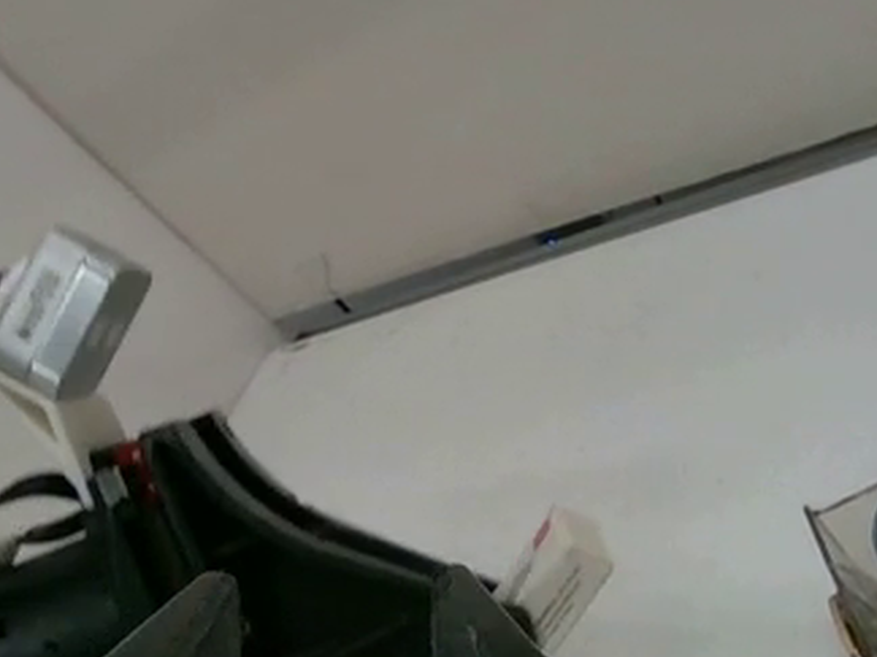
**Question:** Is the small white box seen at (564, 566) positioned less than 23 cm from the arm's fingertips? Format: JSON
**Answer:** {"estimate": true}

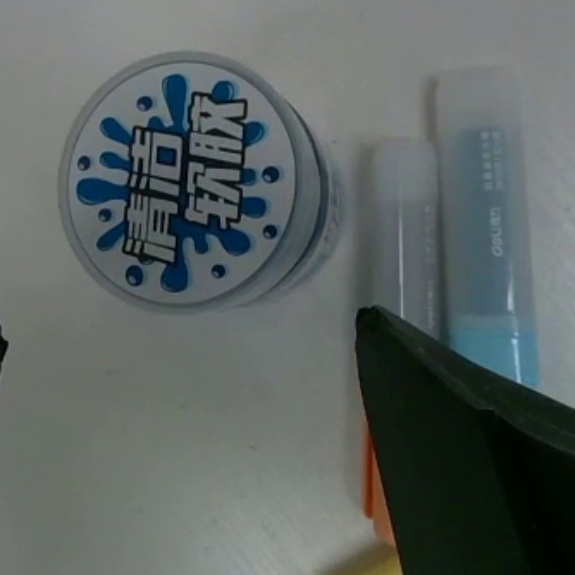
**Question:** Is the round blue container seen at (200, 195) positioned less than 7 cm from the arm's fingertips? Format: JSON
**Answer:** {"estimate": true}

